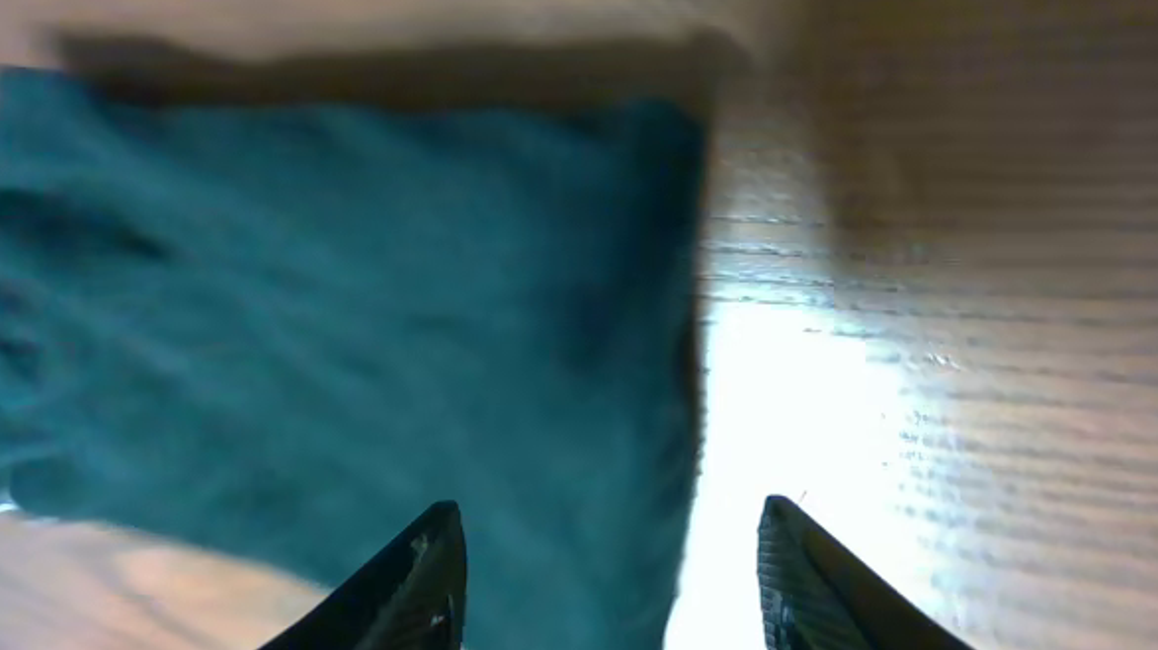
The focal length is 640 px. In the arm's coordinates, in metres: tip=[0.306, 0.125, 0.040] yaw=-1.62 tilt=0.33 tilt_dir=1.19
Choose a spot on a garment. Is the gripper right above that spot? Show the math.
Garment: at (332, 305)
Spot straight below the gripper: (679, 403)
Error right in the image ~ -0.086 m
Error up in the image ~ 0.016 m
Image right, in the arm's axes = (cos(yaw), sin(yaw)) = (cos(-1.62), sin(-1.62)) = (-0.049, -0.999)
Image up, in the arm's axes = (-sin(yaw), cos(yaw)) = (0.999, -0.049)
Move = error right * image right + error up * image up = -0.086 * (-0.049, -0.999) + 0.016 * (0.999, -0.049) = (0.020, 0.085) m
New position = tip + move = (0.306, 0.125) + (0.020, 0.085) = (0.326, 0.210) m
Distance to move = sqrt(0.020**2 + 0.085**2) = 0.087 m
Lined up (within 0.02 m)? 0.087 >= 0.02, so no
